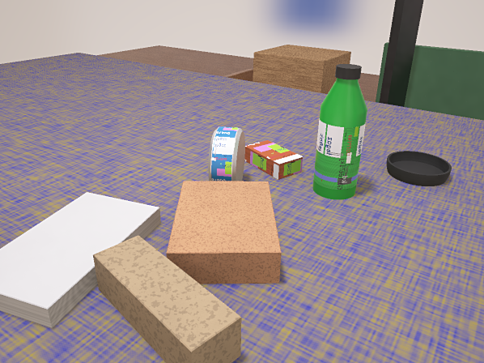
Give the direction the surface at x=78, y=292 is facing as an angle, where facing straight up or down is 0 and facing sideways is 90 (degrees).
about 90 deg
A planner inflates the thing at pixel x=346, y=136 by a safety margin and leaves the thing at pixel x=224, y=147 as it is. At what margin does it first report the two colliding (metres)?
about 0.097 meters
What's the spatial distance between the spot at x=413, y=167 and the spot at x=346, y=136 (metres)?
about 0.188 meters
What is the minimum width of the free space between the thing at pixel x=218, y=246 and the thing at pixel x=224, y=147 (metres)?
about 0.007 meters
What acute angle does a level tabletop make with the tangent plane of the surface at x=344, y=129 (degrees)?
about 90 deg
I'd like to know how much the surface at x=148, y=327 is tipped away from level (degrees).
about 90 deg
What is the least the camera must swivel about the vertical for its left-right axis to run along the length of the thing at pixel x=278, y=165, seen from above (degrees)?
about 54 deg
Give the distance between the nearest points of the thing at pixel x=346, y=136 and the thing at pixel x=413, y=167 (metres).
about 0.072 meters
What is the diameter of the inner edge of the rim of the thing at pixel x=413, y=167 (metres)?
about 0.084 meters
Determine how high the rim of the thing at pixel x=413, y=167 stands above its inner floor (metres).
about 0.015 meters
